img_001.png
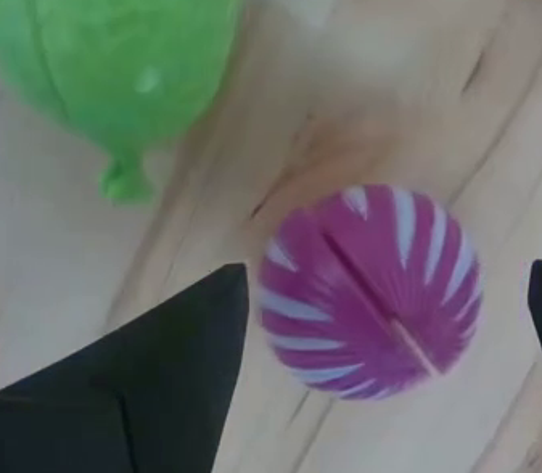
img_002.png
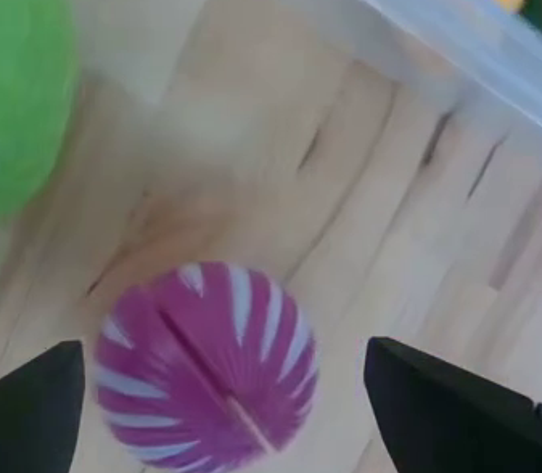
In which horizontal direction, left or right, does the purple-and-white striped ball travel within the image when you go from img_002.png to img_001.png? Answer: right
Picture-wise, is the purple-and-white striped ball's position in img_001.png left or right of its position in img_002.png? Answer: right
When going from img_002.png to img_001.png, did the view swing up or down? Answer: down
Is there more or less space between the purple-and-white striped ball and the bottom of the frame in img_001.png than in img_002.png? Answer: more
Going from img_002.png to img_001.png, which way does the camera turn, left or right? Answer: left
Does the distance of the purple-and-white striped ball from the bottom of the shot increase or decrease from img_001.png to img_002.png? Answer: decrease
